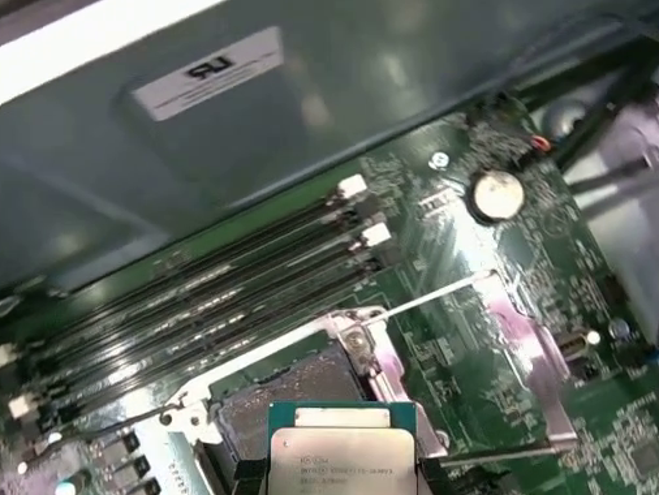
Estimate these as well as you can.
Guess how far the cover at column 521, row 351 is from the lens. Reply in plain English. That's 21.1 cm.
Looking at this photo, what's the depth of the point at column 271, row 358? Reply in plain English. Around 20.5 cm.
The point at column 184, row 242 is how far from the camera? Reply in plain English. 21.1 cm or so.
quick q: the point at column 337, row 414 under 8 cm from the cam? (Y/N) N.
